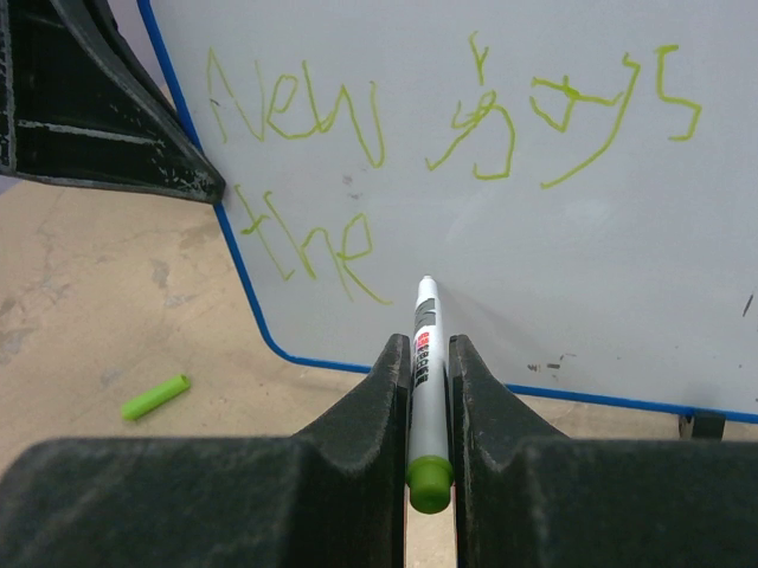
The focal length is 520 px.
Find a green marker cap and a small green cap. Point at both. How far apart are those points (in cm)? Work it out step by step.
Green marker cap: pixel (156, 395), depth ~ 32.9 cm
Small green cap: pixel (429, 470), depth ~ 9.7 cm
Offset in the image plane ~ 18.3 cm
Depth offset = 32.9 - 9.7 = 23.2 cm
Total distance = sqrt(offset in the image plane**2 + depth offset**2) = sqrt(18.3**2 + 23.2**2) = 29.5 cm
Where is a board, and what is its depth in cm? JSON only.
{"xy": [642, 168], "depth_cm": 18.1}
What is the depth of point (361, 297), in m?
0.261
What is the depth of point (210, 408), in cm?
32.5
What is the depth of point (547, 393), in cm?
25.4
